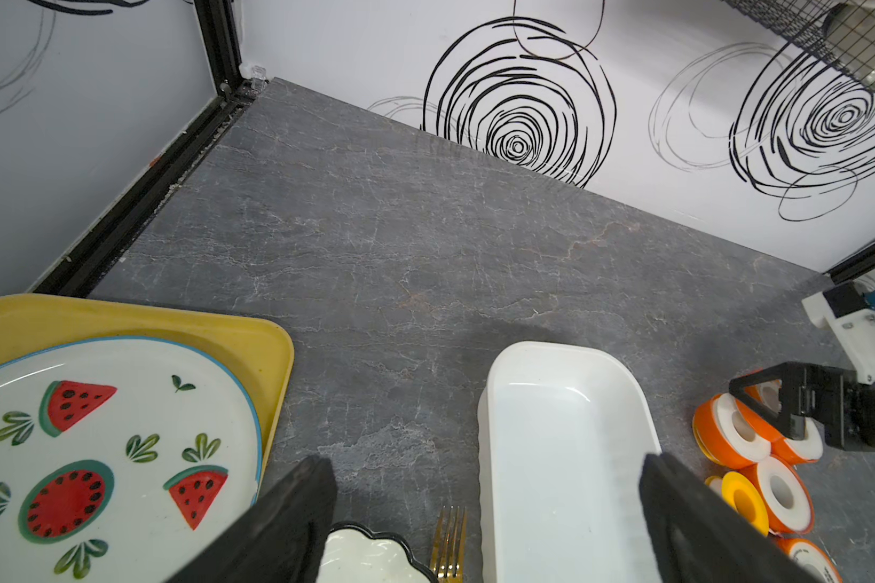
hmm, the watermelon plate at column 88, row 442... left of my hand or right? left
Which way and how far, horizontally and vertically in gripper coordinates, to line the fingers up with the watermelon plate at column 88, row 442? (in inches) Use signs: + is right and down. [-10.6, 4.8]
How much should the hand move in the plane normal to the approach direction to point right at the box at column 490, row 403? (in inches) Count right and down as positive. [0.1, 5.7]
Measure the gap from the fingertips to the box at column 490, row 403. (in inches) 8.4
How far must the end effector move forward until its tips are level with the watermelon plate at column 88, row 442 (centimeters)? 10.4
